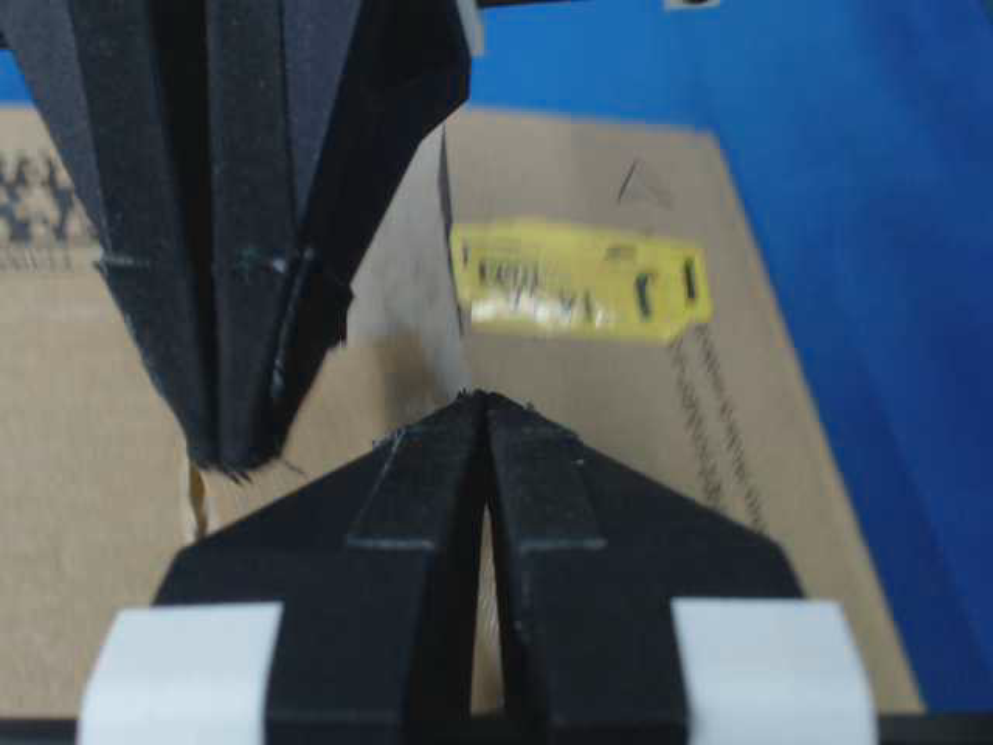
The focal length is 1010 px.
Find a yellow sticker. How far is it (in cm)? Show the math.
Location: (584, 278)
Endpoints: (454, 271), (707, 289)
Span in pixels = √((707 − 454)² + (289 − 271)²) = 254 px
True span ≈ 6.0 cm
Distance from the camera = focal length × true span ÷ span in pixels = 1010 × 6.0 ÷ 254 = 23.9 cm
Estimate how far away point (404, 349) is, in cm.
21.4
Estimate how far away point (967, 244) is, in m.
0.420
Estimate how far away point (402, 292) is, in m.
0.223
